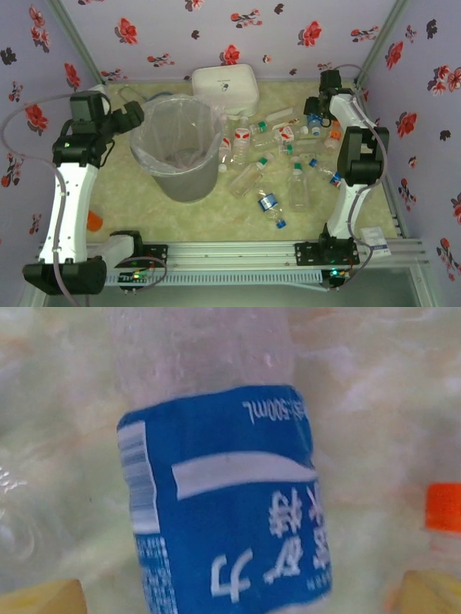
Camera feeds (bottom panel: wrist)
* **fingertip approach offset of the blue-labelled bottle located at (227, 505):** 0.03 meters
